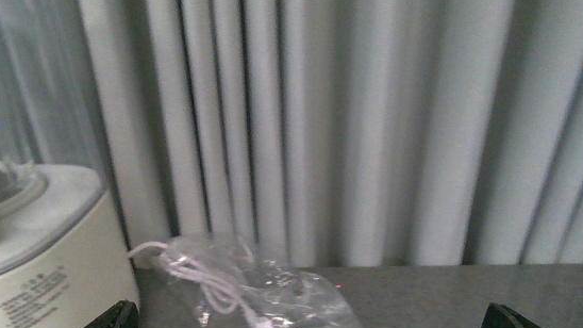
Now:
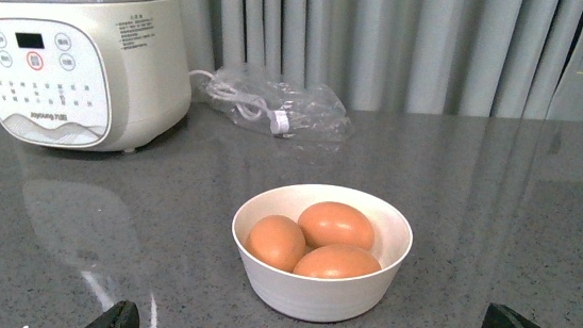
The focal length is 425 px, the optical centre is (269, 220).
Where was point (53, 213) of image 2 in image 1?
out of view
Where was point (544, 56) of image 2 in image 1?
out of view
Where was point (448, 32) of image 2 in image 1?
[466, 179]
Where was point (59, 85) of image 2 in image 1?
out of view
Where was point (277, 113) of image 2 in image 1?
[259, 323]
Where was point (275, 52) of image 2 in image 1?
[246, 212]
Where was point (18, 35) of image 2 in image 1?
out of view
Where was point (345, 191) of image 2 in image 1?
out of view
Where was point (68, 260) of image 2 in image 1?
out of view
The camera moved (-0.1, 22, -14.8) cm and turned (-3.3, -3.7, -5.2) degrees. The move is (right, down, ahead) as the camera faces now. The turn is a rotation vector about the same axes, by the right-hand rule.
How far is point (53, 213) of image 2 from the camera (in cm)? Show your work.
Same point in image 1: out of view, so can't triangulate
Estimated depth ~ 39.2 cm
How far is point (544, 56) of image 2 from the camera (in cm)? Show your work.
Same point in image 1: out of view, so can't triangulate
Estimated depth ~ 61.3 cm
